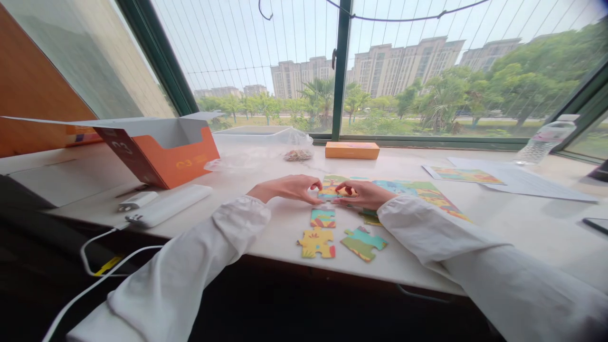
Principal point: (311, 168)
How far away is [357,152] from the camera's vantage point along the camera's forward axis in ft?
2.10

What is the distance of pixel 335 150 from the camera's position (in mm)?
644

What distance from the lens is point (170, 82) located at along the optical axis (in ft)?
2.63

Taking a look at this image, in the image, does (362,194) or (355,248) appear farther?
(362,194)

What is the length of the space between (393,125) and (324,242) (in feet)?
19.20

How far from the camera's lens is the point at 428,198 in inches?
14.53

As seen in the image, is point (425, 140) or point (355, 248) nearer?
point (355, 248)

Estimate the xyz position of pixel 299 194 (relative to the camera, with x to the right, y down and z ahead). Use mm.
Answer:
(-27, 76, 331)

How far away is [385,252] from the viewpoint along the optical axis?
0.787ft

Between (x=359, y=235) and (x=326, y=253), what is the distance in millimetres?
74

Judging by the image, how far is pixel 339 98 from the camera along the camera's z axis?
0.69 metres

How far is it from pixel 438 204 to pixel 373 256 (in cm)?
24.0

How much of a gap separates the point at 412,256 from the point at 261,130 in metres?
0.75

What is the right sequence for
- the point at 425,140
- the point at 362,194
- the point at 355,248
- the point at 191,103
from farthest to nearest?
1. the point at 191,103
2. the point at 425,140
3. the point at 362,194
4. the point at 355,248

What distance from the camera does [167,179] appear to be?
431mm

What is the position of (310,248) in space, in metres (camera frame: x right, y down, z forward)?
(-0.002, 0.176, 0.248)

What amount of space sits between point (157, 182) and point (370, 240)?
1.939 feet

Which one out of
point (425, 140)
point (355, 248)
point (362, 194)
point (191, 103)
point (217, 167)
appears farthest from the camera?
point (191, 103)

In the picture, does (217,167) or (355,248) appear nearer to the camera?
(355,248)

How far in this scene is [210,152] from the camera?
52.9 cm

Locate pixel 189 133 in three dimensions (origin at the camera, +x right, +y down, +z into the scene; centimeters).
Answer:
(-43.0, -16.1, 52.9)

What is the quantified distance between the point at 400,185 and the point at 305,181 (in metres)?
0.28

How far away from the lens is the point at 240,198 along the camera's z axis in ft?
0.89
